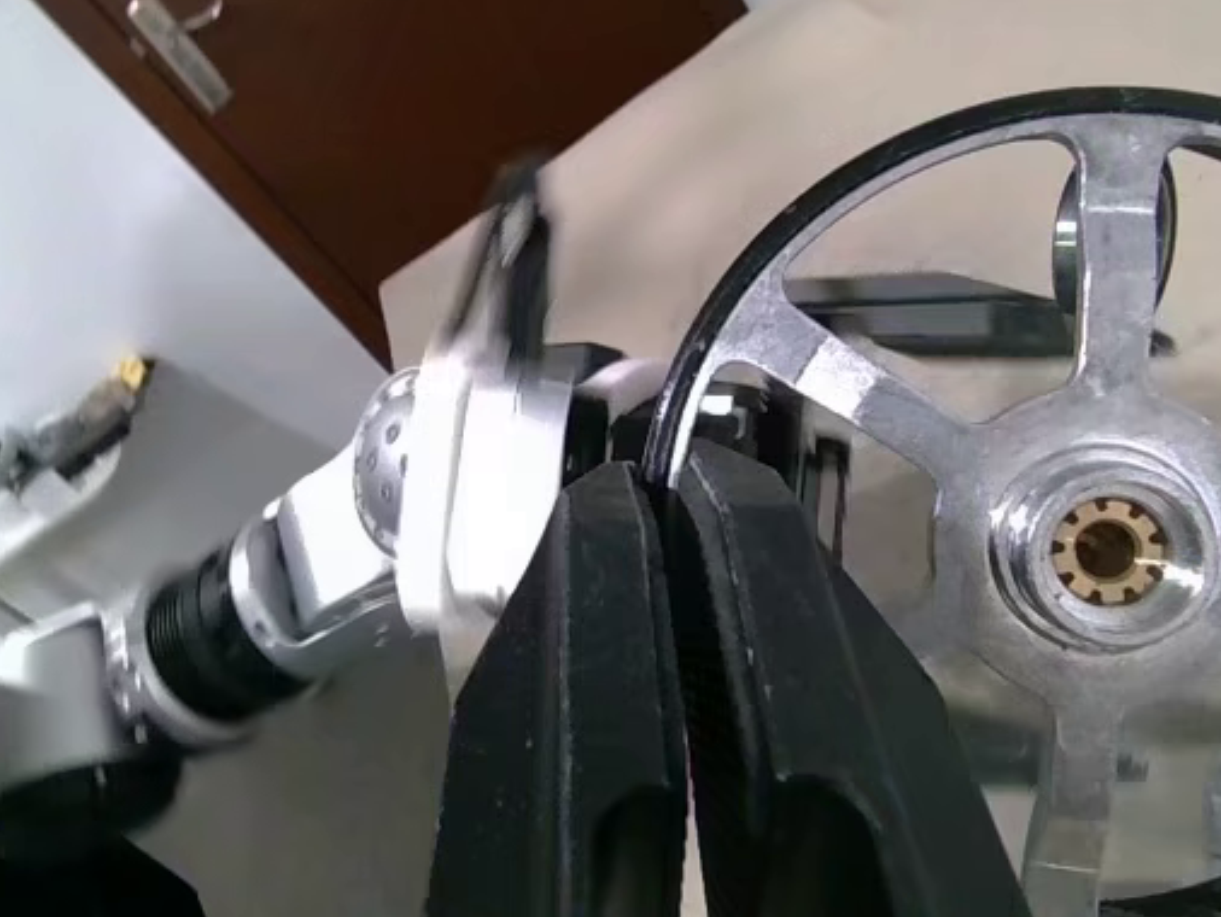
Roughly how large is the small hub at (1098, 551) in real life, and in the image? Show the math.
Real span ≈ 1.1 cm
Endpoints: (1050, 551), (1166, 551)
Span in the image = 1166 - 1050 = 116 px
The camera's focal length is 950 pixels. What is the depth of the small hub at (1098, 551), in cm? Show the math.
Depth = focal length · real span / span in the image = 950 · 1.1 / 116 = 9.0 cm
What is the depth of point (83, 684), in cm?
32.4
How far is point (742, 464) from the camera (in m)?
0.086
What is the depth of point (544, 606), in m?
0.069
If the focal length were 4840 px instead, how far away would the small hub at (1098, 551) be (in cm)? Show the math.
Depth = focal length · real span / span in the image = 4840 · 1.1 / 116 = 45.9 cm
